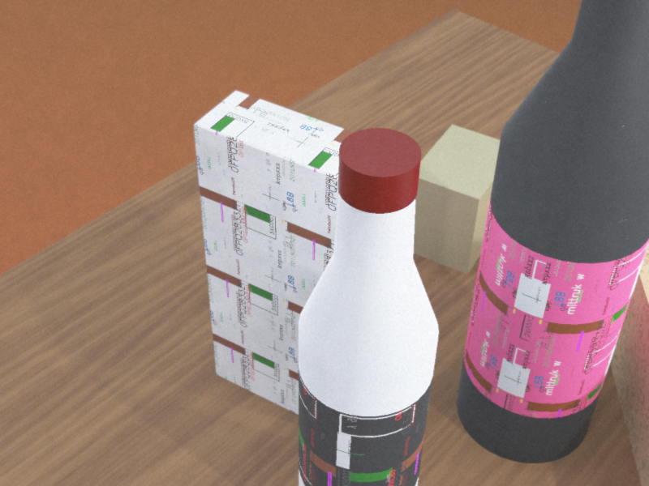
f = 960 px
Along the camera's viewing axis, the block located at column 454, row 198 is 0.604 metres out.
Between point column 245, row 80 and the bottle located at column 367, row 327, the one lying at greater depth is point column 245, row 80.
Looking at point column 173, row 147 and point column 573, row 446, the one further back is point column 173, row 147.
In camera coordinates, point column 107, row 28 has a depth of 2.639 metres.
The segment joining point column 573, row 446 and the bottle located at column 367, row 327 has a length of 0.206 metres.
